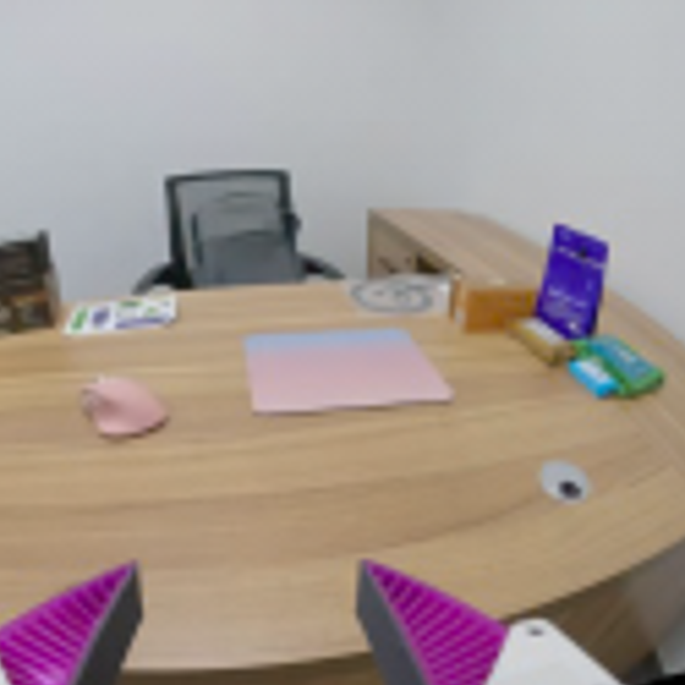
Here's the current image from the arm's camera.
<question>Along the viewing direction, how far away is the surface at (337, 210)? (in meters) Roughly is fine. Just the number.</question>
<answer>2.1</answer>
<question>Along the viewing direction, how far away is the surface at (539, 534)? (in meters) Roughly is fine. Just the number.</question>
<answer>0.4</answer>
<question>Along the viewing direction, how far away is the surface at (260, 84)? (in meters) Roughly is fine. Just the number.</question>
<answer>1.8</answer>
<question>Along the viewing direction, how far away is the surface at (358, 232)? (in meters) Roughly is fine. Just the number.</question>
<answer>2.2</answer>
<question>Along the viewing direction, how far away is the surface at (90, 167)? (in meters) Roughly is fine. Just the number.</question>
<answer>1.7</answer>
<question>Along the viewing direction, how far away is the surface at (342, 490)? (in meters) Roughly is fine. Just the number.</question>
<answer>0.5</answer>
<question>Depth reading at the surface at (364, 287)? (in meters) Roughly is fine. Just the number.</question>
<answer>1.0</answer>
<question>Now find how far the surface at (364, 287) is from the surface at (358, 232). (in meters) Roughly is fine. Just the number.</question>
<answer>1.3</answer>
